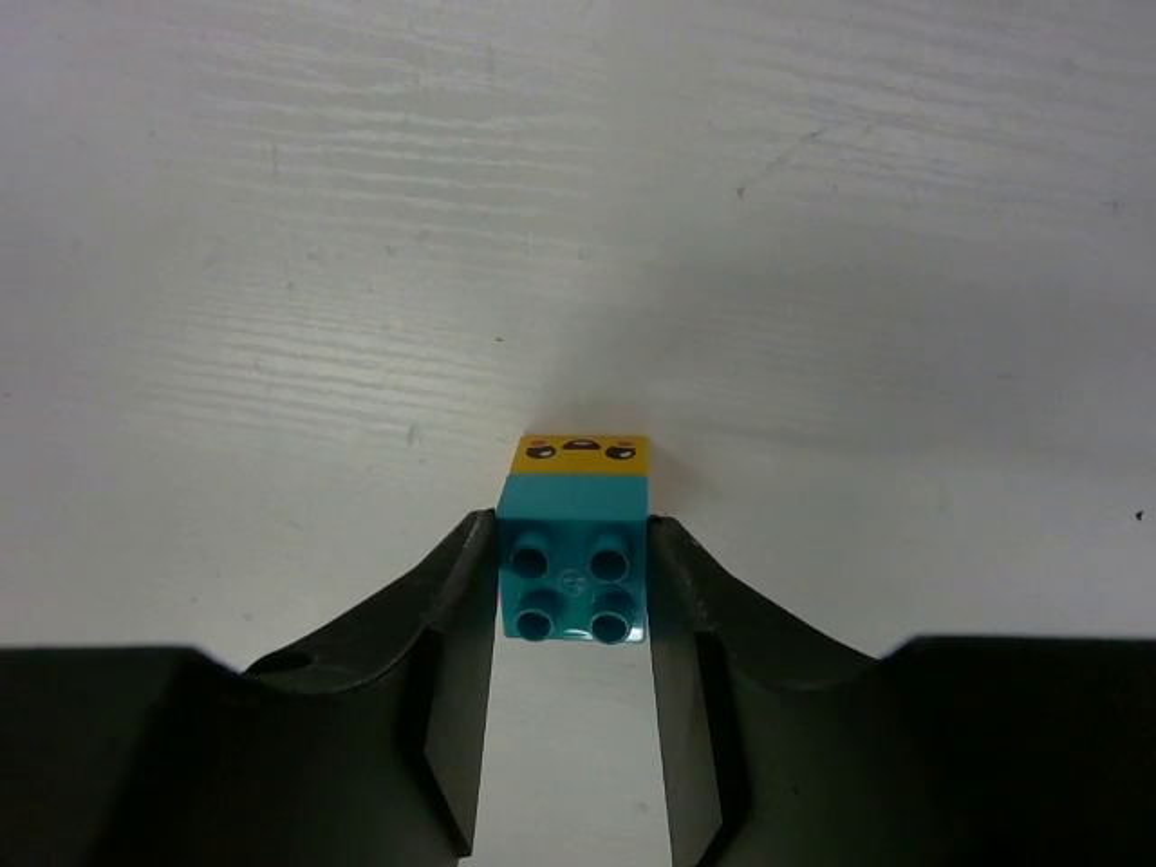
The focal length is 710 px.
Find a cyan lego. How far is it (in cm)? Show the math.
Position in the image: (571, 531)
Endpoints: (570, 637), (573, 475)
Size in pixels = sqrt((573 - 570)**2 + (637 - 475)**2) = 162 px
True size ~ 3.4 cm
Distance = focal length * true size / size in pixels = 710 * 3.4 / 162 = 14.9 cm
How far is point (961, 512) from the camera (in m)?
0.175
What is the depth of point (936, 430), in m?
0.166
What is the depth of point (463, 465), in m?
0.183
